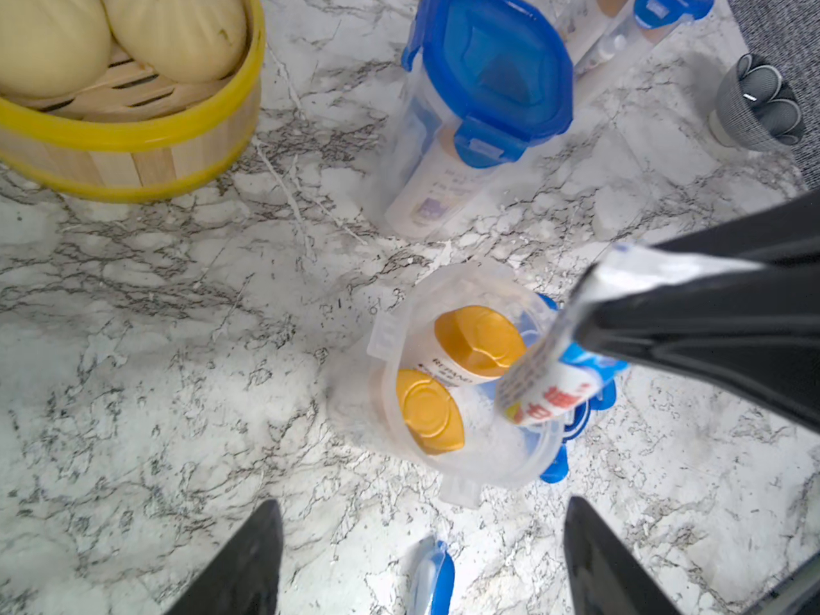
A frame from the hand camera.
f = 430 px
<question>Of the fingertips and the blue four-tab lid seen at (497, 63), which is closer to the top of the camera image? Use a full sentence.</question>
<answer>The blue four-tab lid seen at (497, 63) is nearer the top of the camera image than the fingertips.</answer>
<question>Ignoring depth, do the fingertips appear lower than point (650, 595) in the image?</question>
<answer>No.</answer>
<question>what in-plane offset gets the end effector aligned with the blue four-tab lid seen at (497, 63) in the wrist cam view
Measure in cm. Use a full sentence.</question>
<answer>To face the blue four-tab lid seen at (497, 63) head-on, the hand should translate 4 centimetres right and 8 centimetres up.</answer>
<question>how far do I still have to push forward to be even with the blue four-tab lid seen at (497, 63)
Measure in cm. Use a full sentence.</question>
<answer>The fingertips would draw even with the blue four-tab lid seen at (497, 63) after a forward move of 16 centimetres.</answer>
